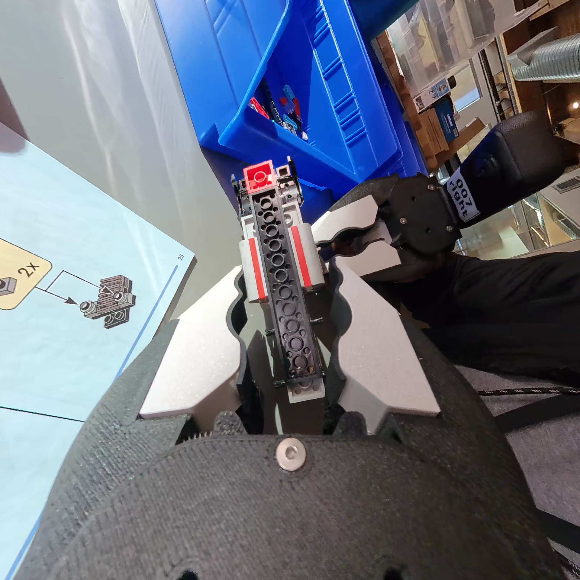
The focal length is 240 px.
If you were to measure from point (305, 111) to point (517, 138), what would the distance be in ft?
0.89

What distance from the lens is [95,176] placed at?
123mm

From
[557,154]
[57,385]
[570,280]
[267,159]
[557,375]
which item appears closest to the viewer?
[57,385]

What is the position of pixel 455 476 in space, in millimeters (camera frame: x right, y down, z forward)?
(34, 39, 50)

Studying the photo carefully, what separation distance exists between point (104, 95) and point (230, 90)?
72 millimetres

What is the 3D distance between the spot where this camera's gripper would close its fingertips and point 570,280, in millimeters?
322

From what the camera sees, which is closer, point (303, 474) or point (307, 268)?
point (303, 474)

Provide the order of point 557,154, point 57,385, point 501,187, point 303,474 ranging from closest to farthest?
point 303,474 → point 57,385 → point 557,154 → point 501,187

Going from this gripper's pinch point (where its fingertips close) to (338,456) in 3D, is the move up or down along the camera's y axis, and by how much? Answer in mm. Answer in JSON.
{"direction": "down", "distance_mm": 50}

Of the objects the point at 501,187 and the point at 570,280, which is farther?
the point at 570,280

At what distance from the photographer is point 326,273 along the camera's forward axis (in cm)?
17.7

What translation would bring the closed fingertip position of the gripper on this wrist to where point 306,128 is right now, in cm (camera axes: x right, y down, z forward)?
(2.2, -20.3, 17.7)

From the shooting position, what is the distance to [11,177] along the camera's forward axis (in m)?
0.10

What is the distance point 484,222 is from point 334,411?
5.99m

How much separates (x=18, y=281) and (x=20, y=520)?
7.9 cm

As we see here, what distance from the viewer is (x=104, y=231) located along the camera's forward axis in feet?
0.39

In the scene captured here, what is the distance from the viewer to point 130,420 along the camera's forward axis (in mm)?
60

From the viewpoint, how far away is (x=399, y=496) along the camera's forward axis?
45 millimetres

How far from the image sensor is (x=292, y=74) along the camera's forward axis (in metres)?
0.33

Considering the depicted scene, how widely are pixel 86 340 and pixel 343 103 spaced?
1.158 feet

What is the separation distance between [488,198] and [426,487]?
7.49 inches

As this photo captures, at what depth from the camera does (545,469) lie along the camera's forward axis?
0.669 ft

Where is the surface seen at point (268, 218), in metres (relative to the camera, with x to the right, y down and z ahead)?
(-0.011, -0.036, 0.125)

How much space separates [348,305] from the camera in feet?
0.32

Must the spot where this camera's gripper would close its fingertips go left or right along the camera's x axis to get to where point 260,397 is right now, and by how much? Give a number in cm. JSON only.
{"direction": "left", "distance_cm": 2.0}

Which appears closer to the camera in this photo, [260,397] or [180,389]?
[180,389]

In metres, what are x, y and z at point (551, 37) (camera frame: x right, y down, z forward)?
(4.070, -3.943, 3.792)
